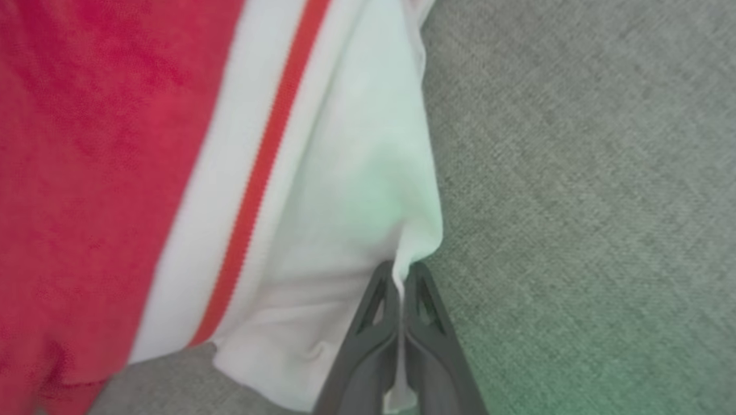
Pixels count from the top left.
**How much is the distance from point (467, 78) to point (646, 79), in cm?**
~4.3 cm

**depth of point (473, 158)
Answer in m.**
~0.093 m

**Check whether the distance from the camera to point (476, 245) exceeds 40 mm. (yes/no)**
yes

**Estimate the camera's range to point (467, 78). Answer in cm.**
~9.5 cm

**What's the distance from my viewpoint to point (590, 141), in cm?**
~9.0 cm

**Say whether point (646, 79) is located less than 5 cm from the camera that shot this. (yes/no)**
no

